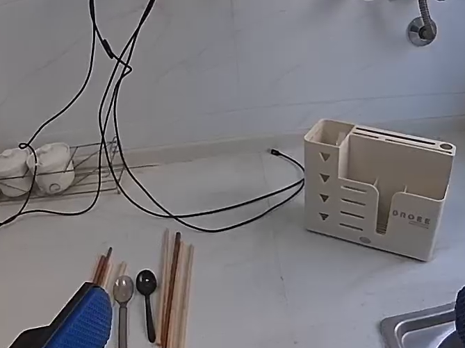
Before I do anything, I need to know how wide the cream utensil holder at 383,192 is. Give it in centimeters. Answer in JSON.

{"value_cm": 21}

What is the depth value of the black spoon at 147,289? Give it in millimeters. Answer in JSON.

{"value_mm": 588}

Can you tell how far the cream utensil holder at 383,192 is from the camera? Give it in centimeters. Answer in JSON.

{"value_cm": 63}

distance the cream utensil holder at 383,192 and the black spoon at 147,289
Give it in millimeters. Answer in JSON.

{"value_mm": 380}

